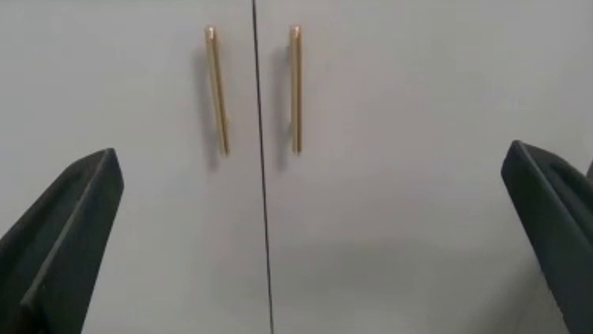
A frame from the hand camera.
**Question:** What's the camera depth reading for the point at (336,218)? Reply in plain English.
**Answer:** About 66.5 centimetres.

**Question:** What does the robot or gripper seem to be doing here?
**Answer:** It seems to be approaching a cupboard, perhaps to open it.

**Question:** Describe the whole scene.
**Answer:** Two plain, pale doors sit side by side with a thin dark gap between them. Each has an upright, gold-coloured bar handle near the gap. Dark gripper fingers reach in from the left and right edges of the picture.

**Question:** Report the depth value at the cabinet doors at (437,147). Reply in plain English.
**Answer:** It's 60.1 centimetres away.

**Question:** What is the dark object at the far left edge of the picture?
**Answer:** It looks like one of the gripper's fingers.

